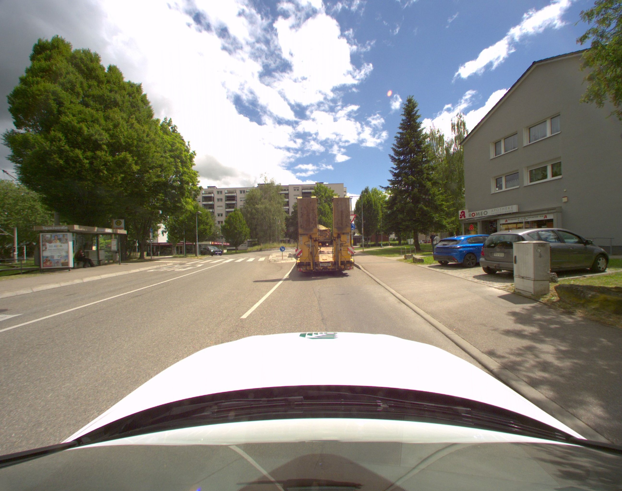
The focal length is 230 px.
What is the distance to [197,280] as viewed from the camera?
994 centimetres

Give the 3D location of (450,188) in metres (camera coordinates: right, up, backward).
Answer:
(15.87, 6.45, -27.30)

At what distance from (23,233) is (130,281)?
81319mm

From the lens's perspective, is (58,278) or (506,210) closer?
(58,278)

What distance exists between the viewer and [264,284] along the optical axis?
340 inches

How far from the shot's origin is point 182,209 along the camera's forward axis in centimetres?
2195

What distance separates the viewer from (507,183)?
17.8 meters

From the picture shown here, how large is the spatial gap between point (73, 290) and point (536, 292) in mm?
13567

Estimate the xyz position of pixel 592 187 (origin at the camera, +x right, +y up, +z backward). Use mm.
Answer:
(15508, 3124, -13007)

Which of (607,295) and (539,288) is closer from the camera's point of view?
(607,295)

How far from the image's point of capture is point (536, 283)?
17.2ft

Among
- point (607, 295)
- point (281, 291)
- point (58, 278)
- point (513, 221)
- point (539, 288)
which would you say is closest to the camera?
point (607, 295)

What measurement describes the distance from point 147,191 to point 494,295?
856 inches

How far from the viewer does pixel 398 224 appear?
82.3 feet

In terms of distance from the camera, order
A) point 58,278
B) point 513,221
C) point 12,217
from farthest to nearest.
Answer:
1. point 12,217
2. point 513,221
3. point 58,278

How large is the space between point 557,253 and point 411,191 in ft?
64.3

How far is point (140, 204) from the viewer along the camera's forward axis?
1916 cm

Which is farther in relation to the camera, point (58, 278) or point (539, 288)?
point (58, 278)

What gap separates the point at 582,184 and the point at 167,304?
21.1 m

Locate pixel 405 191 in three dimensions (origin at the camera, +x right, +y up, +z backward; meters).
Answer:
(9.07, 5.23, -23.48)

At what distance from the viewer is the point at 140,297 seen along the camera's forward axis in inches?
267

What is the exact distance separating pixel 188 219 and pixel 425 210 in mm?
27452

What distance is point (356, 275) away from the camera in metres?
10.3
